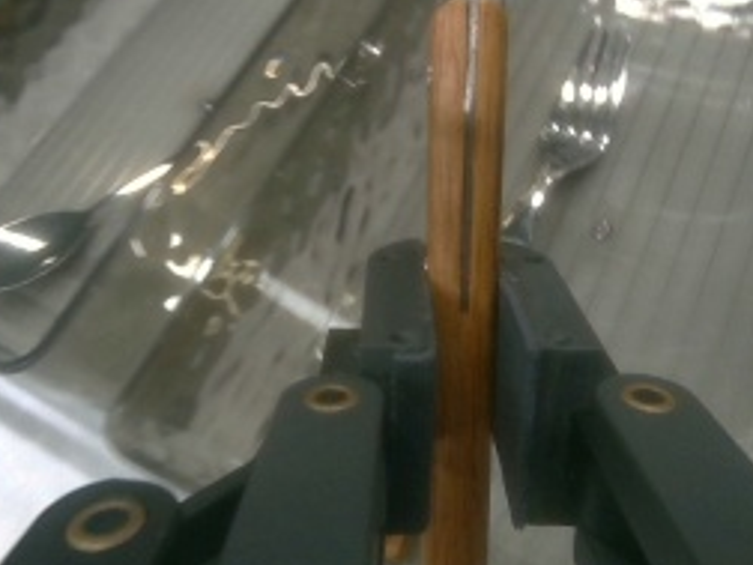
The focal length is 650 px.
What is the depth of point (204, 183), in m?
0.189
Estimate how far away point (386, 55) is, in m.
0.203
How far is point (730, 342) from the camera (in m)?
0.202
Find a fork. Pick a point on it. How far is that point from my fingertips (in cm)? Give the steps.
Where the fingertips would meet: pixel (447, 286), depth ≈ 11.2 cm
Fork: pixel (575, 136), depth ≈ 24.9 cm
Forward = object depth − fingertip depth = 24.9 − 11.2 = 13.7 cm
Right of the fingertips ≈ 6.0 cm
Down from the fingertips ≈ -5.0 cm
Straight-line distance = √(forward² + right² + down²) = √(13.7² + 6.0² + (-5.0)²) = 15.8 cm
